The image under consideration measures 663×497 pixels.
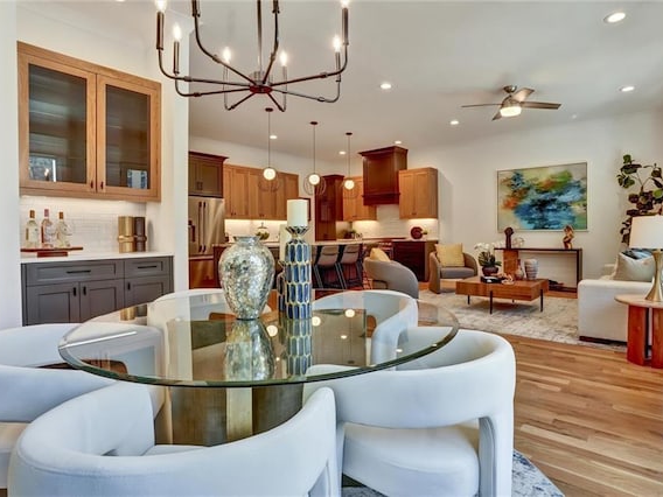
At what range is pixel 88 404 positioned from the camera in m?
1.02

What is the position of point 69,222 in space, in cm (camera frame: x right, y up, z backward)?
(-220, 22, -334)

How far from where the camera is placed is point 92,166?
127 inches

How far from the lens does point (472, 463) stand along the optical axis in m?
1.13

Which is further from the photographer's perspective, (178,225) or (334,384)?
(178,225)

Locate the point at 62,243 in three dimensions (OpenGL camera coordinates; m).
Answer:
(-2.15, 0.04, -3.19)

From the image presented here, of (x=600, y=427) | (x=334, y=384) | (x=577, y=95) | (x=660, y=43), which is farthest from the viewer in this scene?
(x=577, y=95)

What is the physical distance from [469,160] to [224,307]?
704 cm

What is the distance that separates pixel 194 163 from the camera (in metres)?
6.58

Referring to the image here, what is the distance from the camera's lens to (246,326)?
1.66 meters

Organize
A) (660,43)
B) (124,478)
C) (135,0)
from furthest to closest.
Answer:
(660,43)
(135,0)
(124,478)

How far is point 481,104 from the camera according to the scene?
5.50m

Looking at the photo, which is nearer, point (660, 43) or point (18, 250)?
point (18, 250)

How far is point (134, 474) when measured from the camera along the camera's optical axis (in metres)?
0.70

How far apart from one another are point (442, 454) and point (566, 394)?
185cm

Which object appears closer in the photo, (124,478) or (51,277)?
(124,478)

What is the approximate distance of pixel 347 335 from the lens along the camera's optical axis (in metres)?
1.56

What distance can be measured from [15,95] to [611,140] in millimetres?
7734

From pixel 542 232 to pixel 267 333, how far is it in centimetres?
691

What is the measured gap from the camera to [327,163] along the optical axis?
32.8 ft

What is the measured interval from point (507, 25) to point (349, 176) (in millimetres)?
6636

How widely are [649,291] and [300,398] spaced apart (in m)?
3.32

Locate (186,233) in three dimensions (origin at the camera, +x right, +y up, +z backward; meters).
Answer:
(-1.30, 0.13, -3.54)
